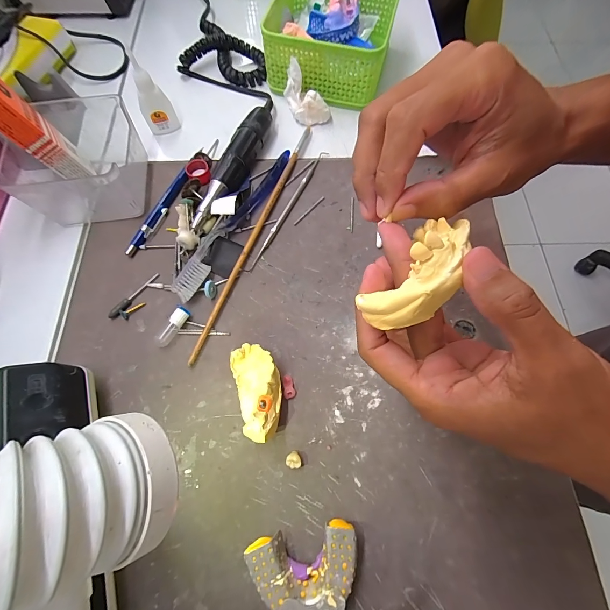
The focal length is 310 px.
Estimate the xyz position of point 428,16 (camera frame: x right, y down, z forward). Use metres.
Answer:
(0.216, -0.505, 0.547)

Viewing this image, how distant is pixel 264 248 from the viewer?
0.294m

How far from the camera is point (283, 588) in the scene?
190 mm

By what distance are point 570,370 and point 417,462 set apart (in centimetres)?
14.6

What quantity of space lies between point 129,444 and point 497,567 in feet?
0.808

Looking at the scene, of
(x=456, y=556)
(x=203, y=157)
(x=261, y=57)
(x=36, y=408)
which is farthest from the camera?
(x=261, y=57)

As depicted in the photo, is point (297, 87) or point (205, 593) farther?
point (297, 87)

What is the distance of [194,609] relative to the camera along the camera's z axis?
0.201 meters

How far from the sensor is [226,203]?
27.6 centimetres

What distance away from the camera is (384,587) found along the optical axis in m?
0.205

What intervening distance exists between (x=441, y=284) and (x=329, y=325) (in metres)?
0.143

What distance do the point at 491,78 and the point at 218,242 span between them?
0.228 metres

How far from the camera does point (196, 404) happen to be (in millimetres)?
246

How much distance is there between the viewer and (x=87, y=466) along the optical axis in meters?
0.121

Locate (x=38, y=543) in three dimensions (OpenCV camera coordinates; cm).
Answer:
(-8.6, 7.7, 10.1)

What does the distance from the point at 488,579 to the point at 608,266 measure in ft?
4.414

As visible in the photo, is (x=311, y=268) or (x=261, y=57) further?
(x=261, y=57)

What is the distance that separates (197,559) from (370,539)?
11.9cm

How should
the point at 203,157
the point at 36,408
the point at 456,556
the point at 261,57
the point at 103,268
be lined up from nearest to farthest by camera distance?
the point at 36,408
the point at 456,556
the point at 103,268
the point at 203,157
the point at 261,57

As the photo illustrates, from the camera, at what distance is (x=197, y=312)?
271 millimetres

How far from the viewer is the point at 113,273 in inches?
11.24

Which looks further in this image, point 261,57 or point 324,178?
point 261,57

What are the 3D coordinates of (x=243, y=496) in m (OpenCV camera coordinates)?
(-0.044, 0.137, 0.223)
